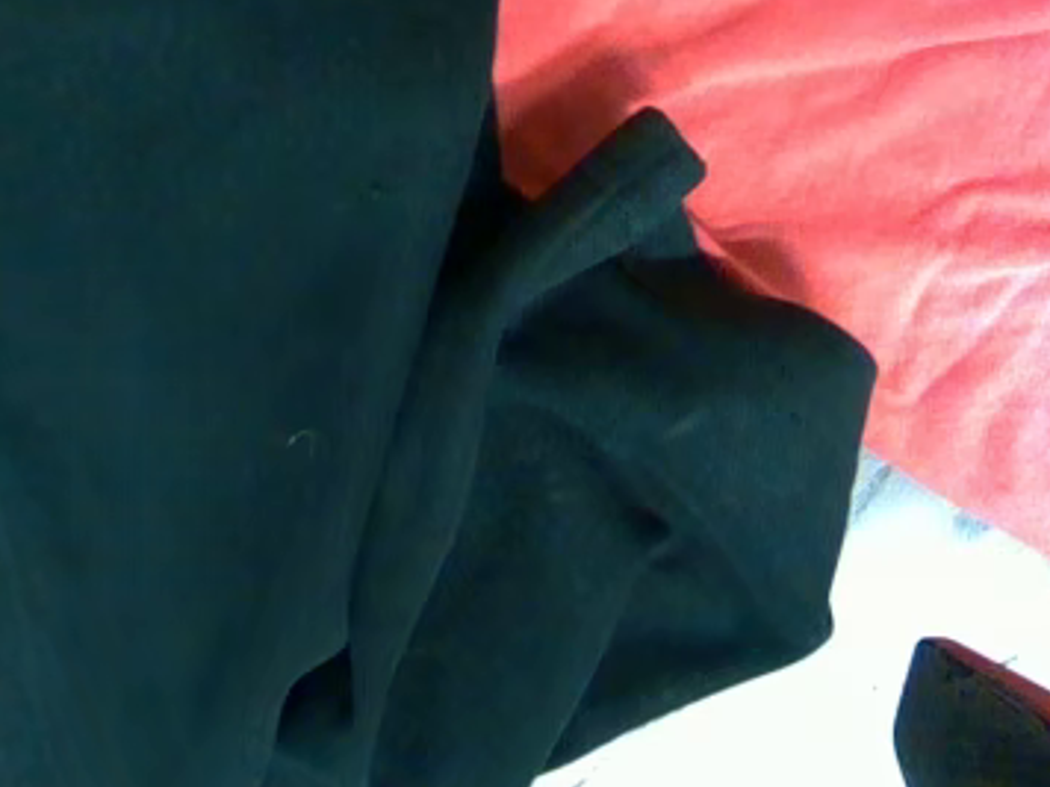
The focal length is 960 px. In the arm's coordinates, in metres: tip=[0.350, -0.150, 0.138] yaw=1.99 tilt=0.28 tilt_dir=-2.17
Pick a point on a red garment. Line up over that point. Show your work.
Red garment: at (1001, 63)
Going straight down, the gripper lands at: (507, 423)
Offset right in the picture ≈ 0.103 m
Offset up in the picture ≈ 0.080 m
Picture right, in the arm's axes = (cos(yaw), sin(yaw)) = (cos(1.99), sin(1.99)) = (-0.407, 0.913)
Picture up, in the arm's axes = (-sin(yaw), cos(yaw)) = (-0.913, -0.407)
Move = offset right × picture right + offset up × picture up = 0.103 × (-0.407, 0.913) + 0.080 × (-0.913, -0.407) = (-0.115, 0.061) m
New position = tip + move = (0.350, -0.150) + (-0.115, 0.061) = (0.235, -0.089) m
Distance to move = √((-0.115)² + 0.061²) = 0.130 m
Lined up before the move (within 0.02 m)? 0.130 ≥ 0.02, so no
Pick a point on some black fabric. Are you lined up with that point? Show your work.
Black fabric: at (464, 481)
Going straight down, the gripper lands at: (507, 423)
Offset right in the picture ≈ -0.009 m
Offset up in the picture ≈ -0.013 m
Picture right, in the arm's axes = (cos(yaw), sin(yaw)) = (cos(1.99), sin(1.99)) = (-0.407, 0.913)
Picture up, in the arm's axes = (-sin(yaw), cos(yaw)) = (-0.913, -0.407)
Move = offset right × picture right + offset up × picture up = -0.009 × (-0.407, 0.913) + (-0.013) × (-0.913, -0.407) = (0.016, -0.003) m
New position = tip + move = (0.350, -0.150) + (0.016, -0.003) = (0.366, -0.153) m
Distance to move = √(0.016² + (-0.003)²) = 0.016 m
Lined up (within 0.02 m)? 0.016 < 0.02, so yes
